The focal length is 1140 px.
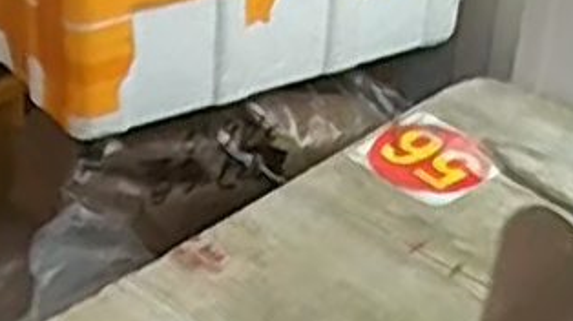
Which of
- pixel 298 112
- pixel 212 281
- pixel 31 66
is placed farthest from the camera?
pixel 298 112

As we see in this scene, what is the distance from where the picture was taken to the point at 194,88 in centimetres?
93.9

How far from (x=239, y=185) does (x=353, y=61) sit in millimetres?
158

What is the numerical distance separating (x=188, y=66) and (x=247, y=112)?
89mm

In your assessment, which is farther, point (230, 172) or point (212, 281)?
point (230, 172)

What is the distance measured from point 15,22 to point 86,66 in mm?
123

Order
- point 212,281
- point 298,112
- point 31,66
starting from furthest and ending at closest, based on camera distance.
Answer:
1. point 298,112
2. point 31,66
3. point 212,281

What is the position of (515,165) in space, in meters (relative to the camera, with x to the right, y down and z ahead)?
(0.192, 0.003, 0.974)

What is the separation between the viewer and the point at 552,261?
38.2 centimetres

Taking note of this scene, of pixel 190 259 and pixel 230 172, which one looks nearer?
pixel 190 259

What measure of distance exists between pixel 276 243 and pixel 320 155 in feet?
0.547

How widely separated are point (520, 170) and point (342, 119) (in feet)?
0.574

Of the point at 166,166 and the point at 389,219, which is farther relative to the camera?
the point at 166,166

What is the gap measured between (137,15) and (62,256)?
22.0cm

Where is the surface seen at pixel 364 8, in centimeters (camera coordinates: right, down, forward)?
(6.9, -13.6, 101.8)

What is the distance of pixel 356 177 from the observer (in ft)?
3.090

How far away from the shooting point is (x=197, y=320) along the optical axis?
2.562 ft

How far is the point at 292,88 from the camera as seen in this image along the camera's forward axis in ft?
3.438

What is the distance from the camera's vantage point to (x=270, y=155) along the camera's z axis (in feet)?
3.280

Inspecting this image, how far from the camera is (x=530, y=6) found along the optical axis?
3.494ft

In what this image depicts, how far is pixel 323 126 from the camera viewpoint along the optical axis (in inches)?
40.78

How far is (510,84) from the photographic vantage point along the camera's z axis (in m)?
1.091

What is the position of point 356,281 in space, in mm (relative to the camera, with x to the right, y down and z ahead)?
(50, 86, 828)
